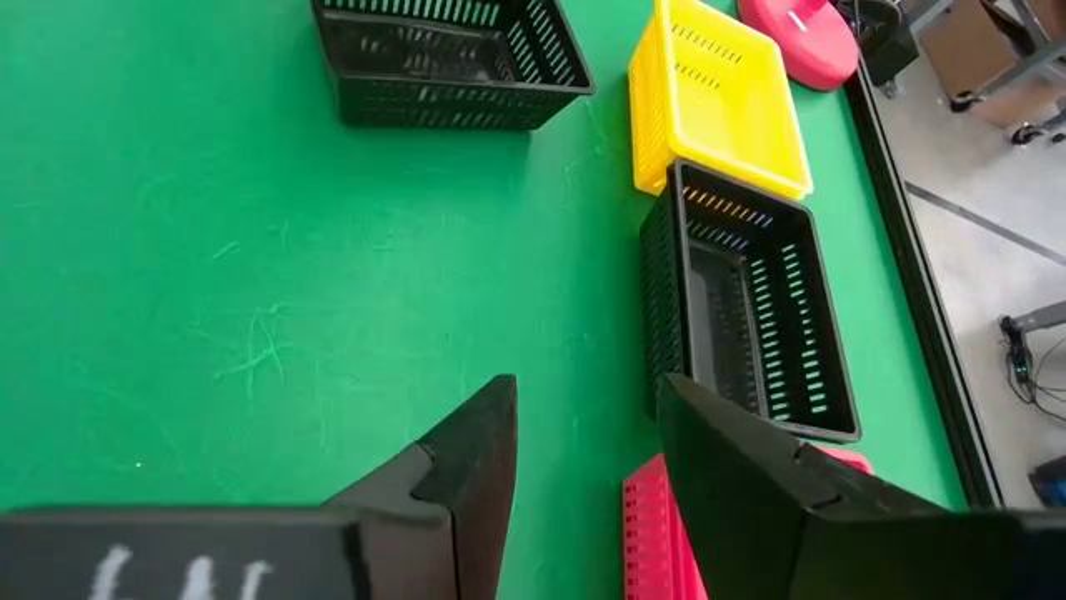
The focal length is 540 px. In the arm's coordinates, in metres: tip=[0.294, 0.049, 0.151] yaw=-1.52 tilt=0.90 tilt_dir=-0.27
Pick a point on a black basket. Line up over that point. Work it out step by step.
Black basket: at (738, 307)
Where the gripper would land: (434, 494)
Offset right in the image: about 0.194 m
Offset up in the image: about 0.128 m
Image right, in the arm's axes = (cos(yaw), sin(yaw)) = (cos(-1.52), sin(-1.52)) = (0.051, -0.999)
Image up, in the arm's axes = (-sin(yaw), cos(yaw)) = (0.999, 0.051)
Move = offset right * image right + offset up * image up = 0.194 * (0.051, -0.999) + 0.128 * (0.999, 0.051) = (0.138, -0.187) m
Target = tip + move = (0.294, 0.049) + (0.138, -0.187) = (0.432, -0.138) m
Length of the move = sqrt(0.138^2 + (-0.187)^2) = 0.232 m
Lined up already (within 0.02 m)? 0.232 >= 0.02, so no
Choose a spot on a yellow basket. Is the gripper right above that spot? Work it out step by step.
Yellow basket: at (712, 109)
Where the gripper would land: (434, 494)
Offset right in the image: about 0.195 m
Offset up in the image: about 0.301 m
Image right, in the arm's axes = (cos(yaw), sin(yaw)) = (cos(-1.52), sin(-1.52)) = (0.051, -0.999)
Image up, in the arm's axes = (-sin(yaw), cos(yaw)) = (0.999, 0.051)
Move = offset right * image right + offset up * image up = 0.195 * (0.051, -0.999) + 0.301 * (0.999, 0.051) = (0.311, -0.179) m
Target = tip + move = (0.294, 0.049) + (0.311, -0.179) = (0.605, -0.130) m
Length of the move = sqrt(0.311^2 + (-0.179)^2) = 0.359 m
Lined up (within 0.02 m)? 0.359 >= 0.02, so no
